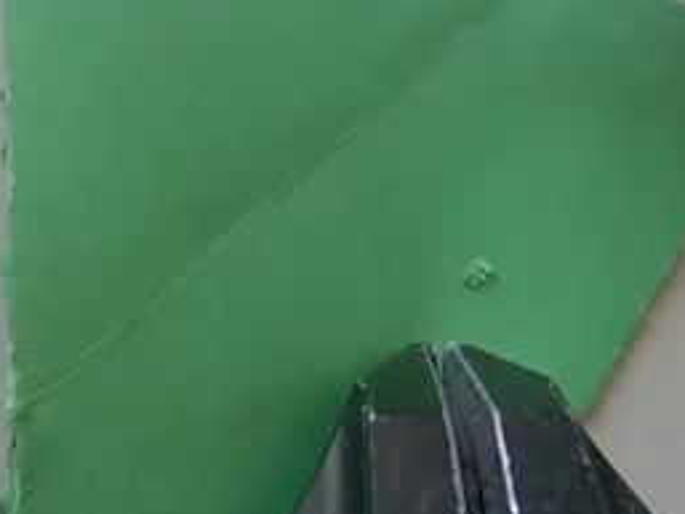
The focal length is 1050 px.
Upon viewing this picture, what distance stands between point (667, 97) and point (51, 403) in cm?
8.3

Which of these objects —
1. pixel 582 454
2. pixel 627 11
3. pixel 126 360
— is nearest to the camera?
pixel 582 454

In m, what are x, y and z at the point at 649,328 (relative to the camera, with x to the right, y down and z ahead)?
(0.033, 0.008, 0.112)

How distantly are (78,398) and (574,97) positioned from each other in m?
0.069

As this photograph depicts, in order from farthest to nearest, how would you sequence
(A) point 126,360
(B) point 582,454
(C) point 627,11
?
(C) point 627,11 > (A) point 126,360 > (B) point 582,454

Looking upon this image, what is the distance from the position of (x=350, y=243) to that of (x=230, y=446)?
2.6cm

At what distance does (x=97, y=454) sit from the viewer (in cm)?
8.8

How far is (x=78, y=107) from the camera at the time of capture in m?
0.113

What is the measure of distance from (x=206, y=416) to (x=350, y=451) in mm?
19

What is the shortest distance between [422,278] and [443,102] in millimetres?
25

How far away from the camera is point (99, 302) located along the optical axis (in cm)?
9.8

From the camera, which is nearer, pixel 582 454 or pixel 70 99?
pixel 582 454

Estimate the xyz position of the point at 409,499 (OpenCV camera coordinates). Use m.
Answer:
(0.004, 0.016, 0.068)

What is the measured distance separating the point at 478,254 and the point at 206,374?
0.033 m

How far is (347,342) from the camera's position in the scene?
100 mm

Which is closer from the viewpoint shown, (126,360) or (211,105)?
(126,360)

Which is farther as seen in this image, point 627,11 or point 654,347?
point 627,11

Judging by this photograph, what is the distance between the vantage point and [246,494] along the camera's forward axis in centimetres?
8.8

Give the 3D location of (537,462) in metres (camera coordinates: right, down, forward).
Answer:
(0.013, 0.014, 0.071)

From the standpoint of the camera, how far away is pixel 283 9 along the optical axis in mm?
126

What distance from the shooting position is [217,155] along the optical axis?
0.361ft

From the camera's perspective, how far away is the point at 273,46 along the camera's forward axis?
0.122 m

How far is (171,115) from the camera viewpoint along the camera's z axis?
0.370ft
